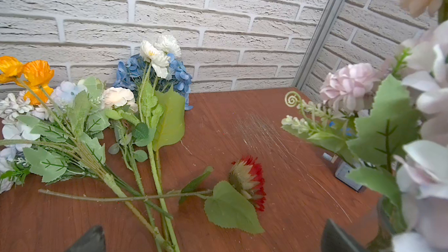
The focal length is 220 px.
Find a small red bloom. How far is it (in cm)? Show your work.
Location: (247, 180)
Edges: (234, 162), (265, 194)
Apparent size = √((265 − 234)² + (194 − 162)²) = 45 px
Physical size ≈ 6.8 cm
Depth = focal length × physical size ÷ apparent size = 220 × 6.8 ÷ 45 = 33.2 cm
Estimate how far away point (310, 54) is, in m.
0.754
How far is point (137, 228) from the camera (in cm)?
31.3
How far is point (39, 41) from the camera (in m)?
0.429
